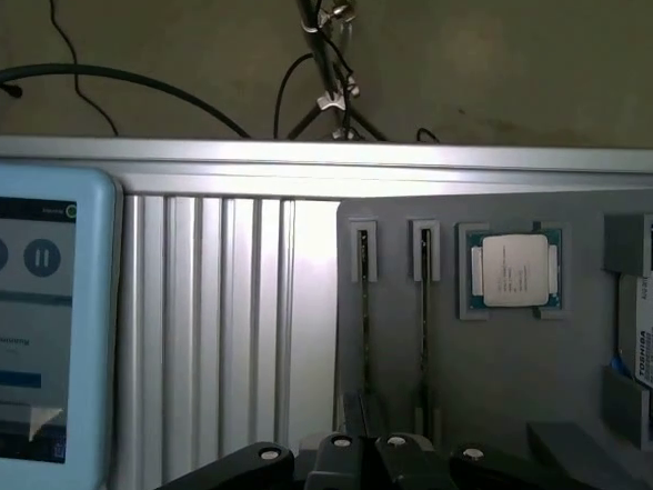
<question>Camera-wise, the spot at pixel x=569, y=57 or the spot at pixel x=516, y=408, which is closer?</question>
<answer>The spot at pixel x=516, y=408.</answer>
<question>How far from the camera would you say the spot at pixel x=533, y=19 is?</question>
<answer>About 109.1cm.</answer>
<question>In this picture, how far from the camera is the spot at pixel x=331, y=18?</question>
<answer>About 45.9cm.</answer>
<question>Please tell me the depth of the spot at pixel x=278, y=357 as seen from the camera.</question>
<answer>About 29.6cm.</answer>
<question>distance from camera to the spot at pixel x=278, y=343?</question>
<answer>About 29.6cm.</answer>
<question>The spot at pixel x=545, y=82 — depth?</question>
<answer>About 109.3cm.</answer>
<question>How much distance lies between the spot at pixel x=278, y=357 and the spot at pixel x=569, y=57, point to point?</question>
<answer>About 115.7cm.</answer>
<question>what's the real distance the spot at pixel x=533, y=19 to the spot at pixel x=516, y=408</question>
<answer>About 113.0cm.</answer>
